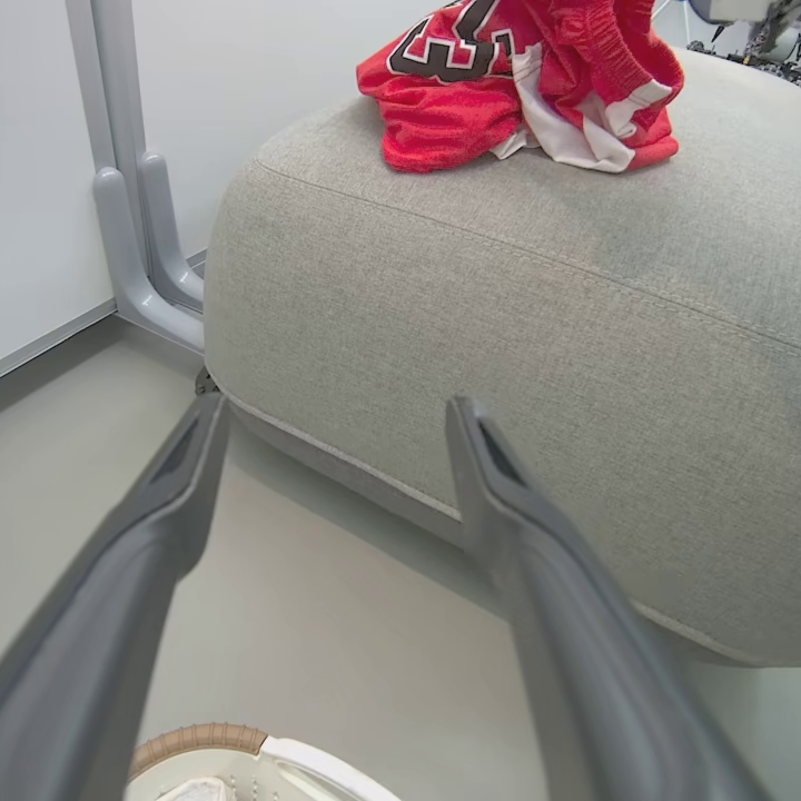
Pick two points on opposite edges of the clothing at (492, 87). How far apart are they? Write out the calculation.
Actual span ≈ 21.3 cm
Opposite edges: (358, 87), (683, 87)
Span in pixels = 683 - 358 = 325 px
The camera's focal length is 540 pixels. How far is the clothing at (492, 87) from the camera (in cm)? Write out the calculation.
Distance from the camera = focal length * actual span / span in pixels = 540 * 21.3 / 325 = 35.4 cm
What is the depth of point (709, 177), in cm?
37.7
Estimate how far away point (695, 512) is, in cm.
32.6
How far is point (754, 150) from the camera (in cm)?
43.2
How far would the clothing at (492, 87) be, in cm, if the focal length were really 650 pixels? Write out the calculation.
Distance from the camera = focal length * actual span / span in pixels = 650 * 21.3 / 325 = 42.6 cm
